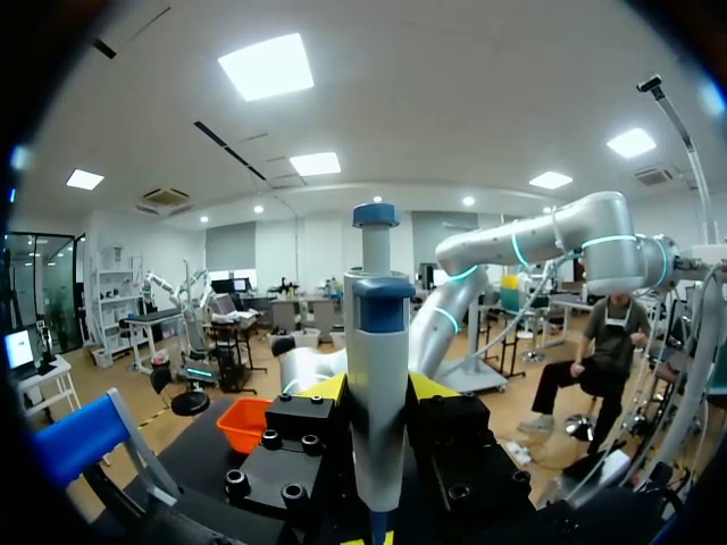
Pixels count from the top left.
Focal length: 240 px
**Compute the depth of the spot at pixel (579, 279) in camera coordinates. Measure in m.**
4.34 m

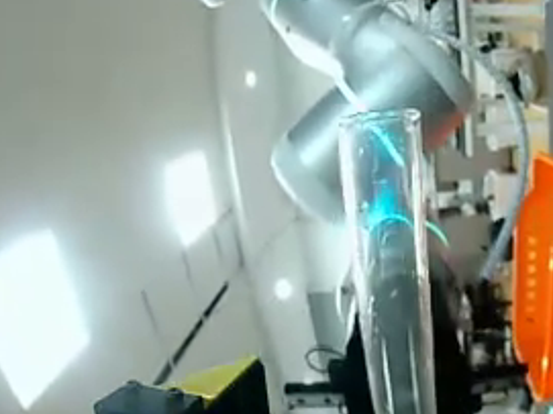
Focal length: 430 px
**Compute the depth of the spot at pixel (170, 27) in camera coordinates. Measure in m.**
3.10 m

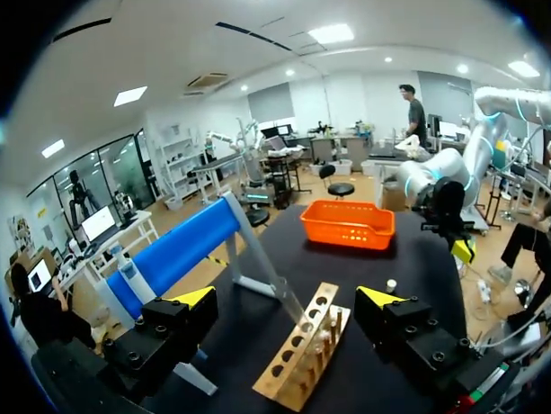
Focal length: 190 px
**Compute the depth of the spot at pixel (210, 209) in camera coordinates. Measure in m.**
0.33 m

